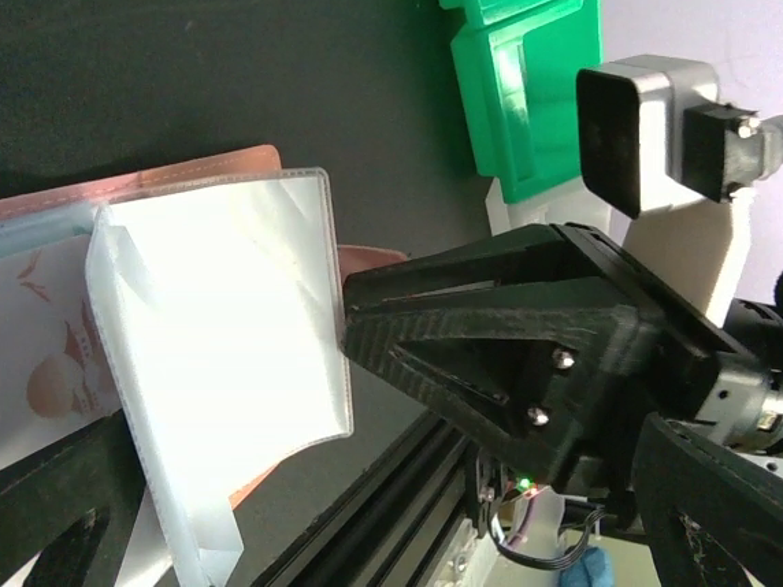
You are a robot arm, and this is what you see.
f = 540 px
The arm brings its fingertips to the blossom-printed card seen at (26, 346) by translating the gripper 7.5 cm to the left, 0.8 cm up and 1.8 cm forward.
